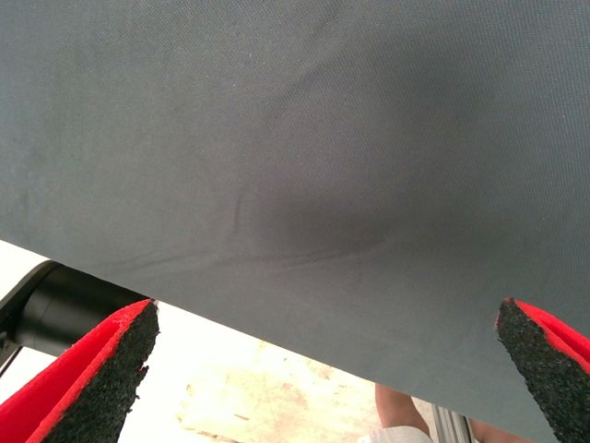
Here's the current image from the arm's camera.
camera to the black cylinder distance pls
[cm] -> I'd estimate 46.8 centimetres.
